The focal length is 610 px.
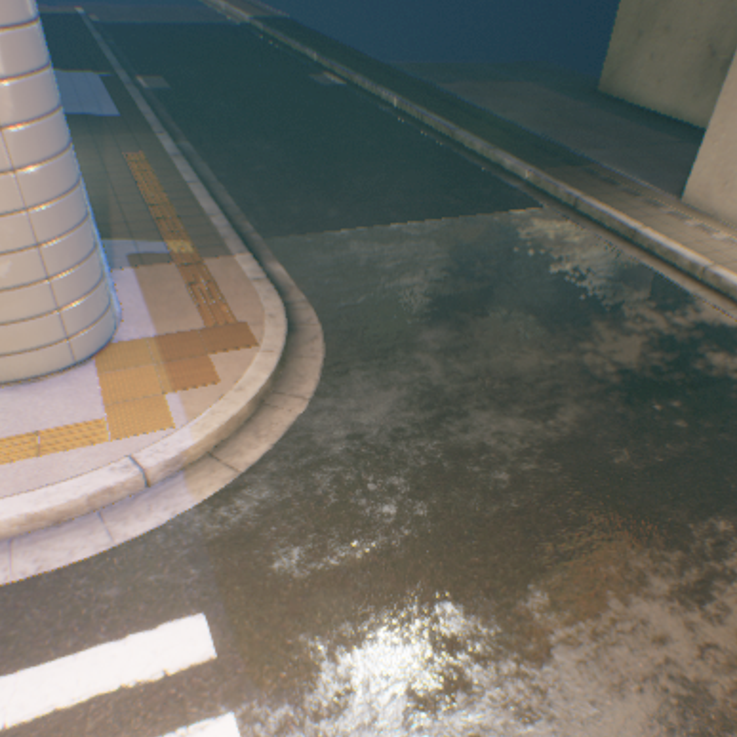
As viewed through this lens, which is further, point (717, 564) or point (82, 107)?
point (82, 107)

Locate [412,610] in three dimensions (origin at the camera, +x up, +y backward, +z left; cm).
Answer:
(-163, -389, -30)

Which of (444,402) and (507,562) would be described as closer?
(507,562)

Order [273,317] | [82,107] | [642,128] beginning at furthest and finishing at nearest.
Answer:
[642,128], [82,107], [273,317]

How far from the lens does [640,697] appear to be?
3.41m

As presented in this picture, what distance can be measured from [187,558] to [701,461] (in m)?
4.45

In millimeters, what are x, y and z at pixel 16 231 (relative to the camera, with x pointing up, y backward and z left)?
(992, -4937, 2665)

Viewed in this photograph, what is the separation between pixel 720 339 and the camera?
23.6 feet

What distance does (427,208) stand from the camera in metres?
10.3

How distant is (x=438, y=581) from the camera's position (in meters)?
4.10

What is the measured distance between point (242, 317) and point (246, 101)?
417 inches

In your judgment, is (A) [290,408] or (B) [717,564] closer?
(B) [717,564]

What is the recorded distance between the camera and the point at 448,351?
6688 millimetres

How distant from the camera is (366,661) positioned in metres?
3.56

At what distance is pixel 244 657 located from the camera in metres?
3.56

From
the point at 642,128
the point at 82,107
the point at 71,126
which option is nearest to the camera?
the point at 71,126

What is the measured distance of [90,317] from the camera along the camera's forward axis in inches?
225

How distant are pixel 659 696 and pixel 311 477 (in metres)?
2.94

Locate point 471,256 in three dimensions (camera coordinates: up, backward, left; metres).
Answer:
(1.50, -8.84, -1.45)

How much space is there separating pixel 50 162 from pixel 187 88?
12515mm

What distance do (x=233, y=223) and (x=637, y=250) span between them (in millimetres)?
5934

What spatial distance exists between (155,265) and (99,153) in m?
4.56

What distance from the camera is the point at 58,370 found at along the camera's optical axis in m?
5.58
